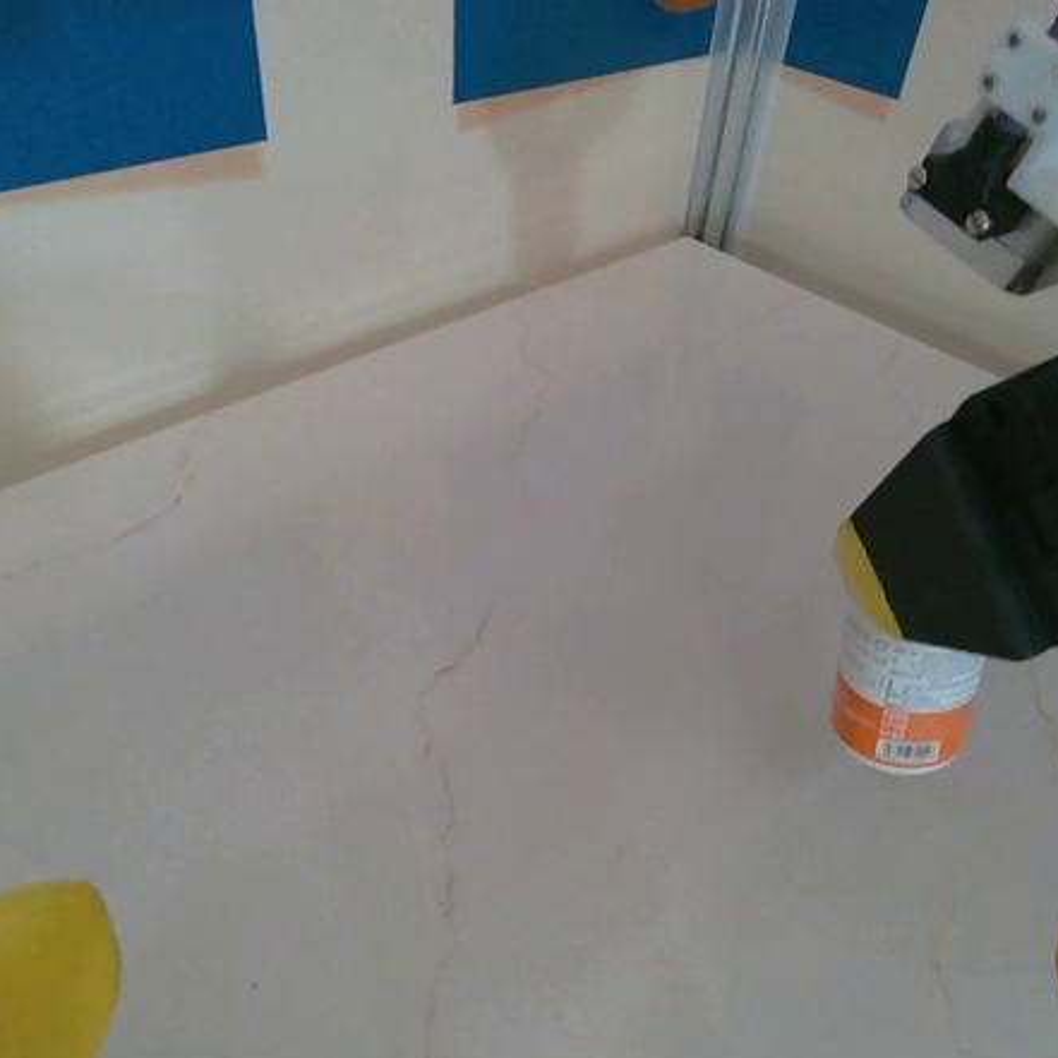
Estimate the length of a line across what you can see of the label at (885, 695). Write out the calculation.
Physical size ≈ 4.2 cm
Edge pixels: (835, 681), (969, 719)
Size in pixels = √((969 - 835)² + (719 - 681)²) = 139 px
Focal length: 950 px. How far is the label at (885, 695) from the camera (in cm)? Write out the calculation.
Distance = focal length · physical size / size in pixels = 950 · 4.2 / 139 = 28.7 cm
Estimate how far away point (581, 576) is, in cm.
44.3
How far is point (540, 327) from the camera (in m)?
0.619
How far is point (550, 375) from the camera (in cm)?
57.6
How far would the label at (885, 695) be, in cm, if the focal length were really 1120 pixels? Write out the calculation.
Distance = focal length · physical size / size in pixels = 1120 · 4.2 / 139 = 33.8 cm
